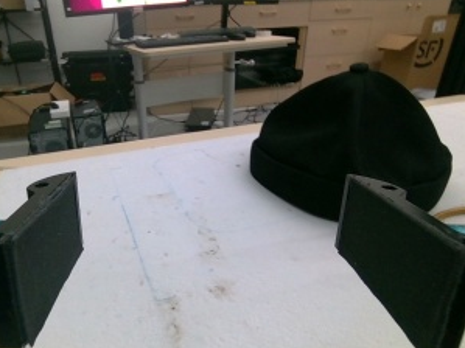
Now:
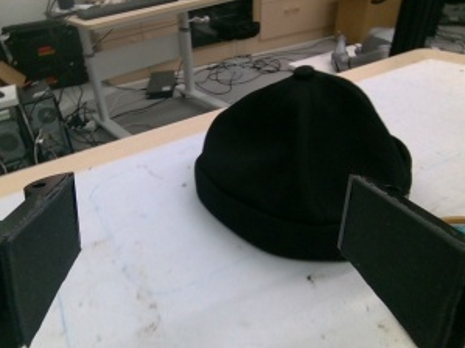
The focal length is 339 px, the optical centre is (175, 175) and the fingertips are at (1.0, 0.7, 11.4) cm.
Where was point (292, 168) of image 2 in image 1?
[344, 141]
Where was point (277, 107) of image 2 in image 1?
[333, 94]
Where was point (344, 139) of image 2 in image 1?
[392, 123]
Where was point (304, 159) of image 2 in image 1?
[355, 133]
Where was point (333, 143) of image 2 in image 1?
[382, 125]
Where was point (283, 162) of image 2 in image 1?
[336, 136]
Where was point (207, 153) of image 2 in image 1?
[264, 134]
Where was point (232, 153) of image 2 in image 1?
[288, 131]
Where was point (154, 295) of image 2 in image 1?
[214, 233]
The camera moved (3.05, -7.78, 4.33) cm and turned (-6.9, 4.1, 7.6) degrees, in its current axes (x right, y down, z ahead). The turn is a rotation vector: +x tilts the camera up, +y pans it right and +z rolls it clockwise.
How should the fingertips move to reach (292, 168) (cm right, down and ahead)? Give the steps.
In image 1: (344, 141)
Lens distortion: small
With the camera's turn undone = (344, 141) rotated by (6.9, -4.1, -7.6) degrees = (310, 80)
Parallax in y = 80 - 168 = -88 px
Pixels from centre = 80 - 175 = -95 px
Depth = (focal length * move down - pixels from centre * move ahead) / parallax = (339 * (-7.78) - (-95) * 4.33) / (-88) = (-2637.42 - (-411.35)) / (-88) = -2226.07 / (-88) = 25.3 cm
Right of the camera = (x - centre x) * depth / focal length = (292 - 175) * 25.3 / 339 = 8.7 cm
Down from the camera = (y - centre y) * depth / focal length = (168 - 175) * 25.3 / 339 = -0.5 cm
Offset = (right, down, depth) - fingertips = (8.7, -0.5, 25.3) - (1.0, 0.7, 11.4) = (7.7, -1.2, 13.9) cm
Is that point where the fingertips would close? no
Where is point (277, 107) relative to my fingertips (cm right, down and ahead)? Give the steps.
In image 1: (333, 94)
Lens distortion: small
With the camera's turn undone = (333, 94) rotated by (6.9, -4.1, -7.6) degrees = (295, 33)
Parallax in y = 33 - 107 = -74 px
Pixels from centre = 33 - 175 = -142 px
Depth = (focal length * move down - pixels from centre * move ahead) / parallax = (339 * (-7.78) - (-142) * 4.33) / (-74) = (-2637.42 - (-614.86)) / (-74) = -2022.56 / (-74) = 27.3 cm
Right of the camera = (x - centre x) * depth / focal length = (277 - 175) * 27.3 / 339 = 8.2 cm
Down from the camera = (y - centre y) * depth / focal length = (107 - 175) * 27.3 / 339 = -5.5 cm
Offset = (right, down, depth) - fingertips = (8.2, -5.5, 27.3) - (1.0, 0.7, 11.4) = (7.2, -6.2, 15.9) cm
Is that point where the fingertips would close? no
